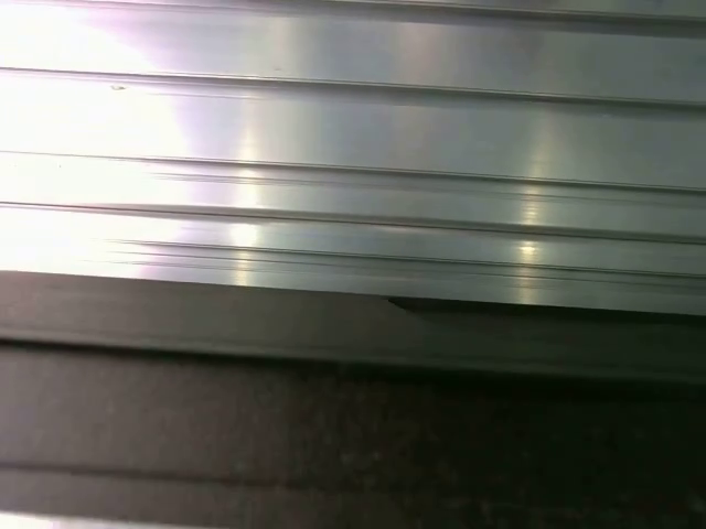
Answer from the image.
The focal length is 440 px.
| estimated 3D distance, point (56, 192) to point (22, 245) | 4.0 centimetres. |
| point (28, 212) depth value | 22.1 centimetres. |
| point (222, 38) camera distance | 20.2 centimetres. |
